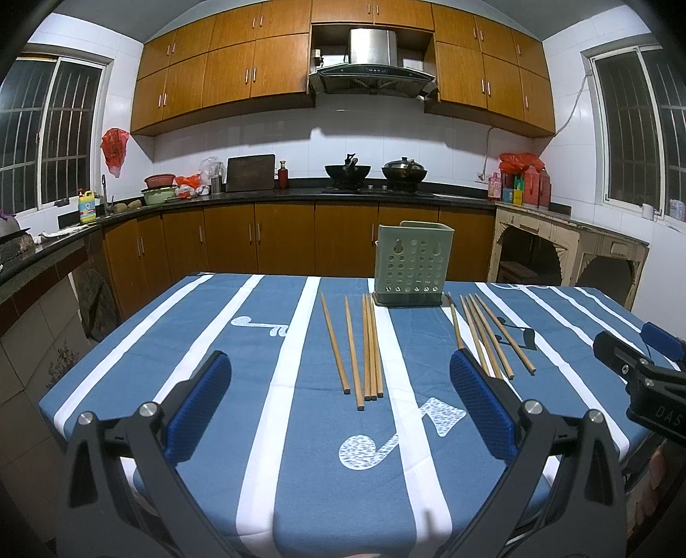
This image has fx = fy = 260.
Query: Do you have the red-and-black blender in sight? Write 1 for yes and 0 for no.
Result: 0
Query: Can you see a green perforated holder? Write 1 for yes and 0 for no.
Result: 1
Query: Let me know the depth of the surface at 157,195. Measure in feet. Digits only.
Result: 5.7
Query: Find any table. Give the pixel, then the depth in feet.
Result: 300,472, 0.6 ft
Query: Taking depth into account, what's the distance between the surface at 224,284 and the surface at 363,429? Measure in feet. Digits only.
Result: 1.5
